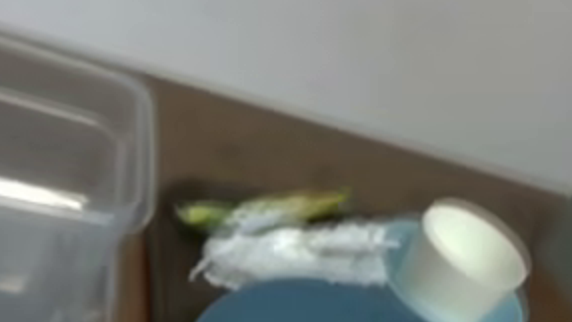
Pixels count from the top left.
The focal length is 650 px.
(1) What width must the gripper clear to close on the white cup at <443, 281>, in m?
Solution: 0.064
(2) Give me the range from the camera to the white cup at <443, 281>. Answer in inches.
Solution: 15.8
